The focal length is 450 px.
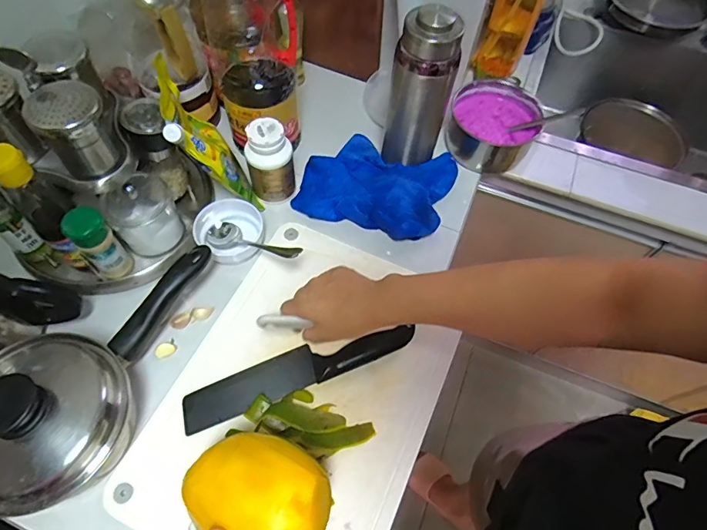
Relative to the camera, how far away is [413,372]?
1.763 feet

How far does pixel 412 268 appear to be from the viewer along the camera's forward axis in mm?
655

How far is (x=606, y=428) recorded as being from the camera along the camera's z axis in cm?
44.4

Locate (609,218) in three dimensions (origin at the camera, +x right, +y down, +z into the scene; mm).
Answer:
(415, -75, 728)

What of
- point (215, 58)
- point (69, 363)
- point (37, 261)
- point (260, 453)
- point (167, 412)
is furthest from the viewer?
point (215, 58)

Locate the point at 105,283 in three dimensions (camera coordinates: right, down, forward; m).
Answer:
(-0.316, 0.023, 0.574)

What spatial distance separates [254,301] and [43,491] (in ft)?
0.918

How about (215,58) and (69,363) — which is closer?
(69,363)

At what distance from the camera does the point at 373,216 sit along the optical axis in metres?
0.626

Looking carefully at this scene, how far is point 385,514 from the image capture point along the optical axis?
1.545 ft

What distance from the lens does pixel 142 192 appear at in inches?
21.01

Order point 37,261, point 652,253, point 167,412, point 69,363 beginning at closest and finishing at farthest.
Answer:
point 69,363, point 167,412, point 37,261, point 652,253

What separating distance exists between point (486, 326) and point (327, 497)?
0.197m

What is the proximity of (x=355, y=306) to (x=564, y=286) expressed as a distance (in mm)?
184

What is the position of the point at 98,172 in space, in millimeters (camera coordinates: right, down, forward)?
(-284, -104, 502)

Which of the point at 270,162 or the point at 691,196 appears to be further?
the point at 691,196

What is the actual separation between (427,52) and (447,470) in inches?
42.15

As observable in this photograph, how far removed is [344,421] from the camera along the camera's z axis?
506 mm

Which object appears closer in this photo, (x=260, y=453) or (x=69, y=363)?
(x=260, y=453)

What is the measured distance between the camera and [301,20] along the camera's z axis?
711 millimetres

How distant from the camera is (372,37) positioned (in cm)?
71.9

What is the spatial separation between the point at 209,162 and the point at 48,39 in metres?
0.201

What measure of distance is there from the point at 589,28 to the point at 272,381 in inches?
36.68
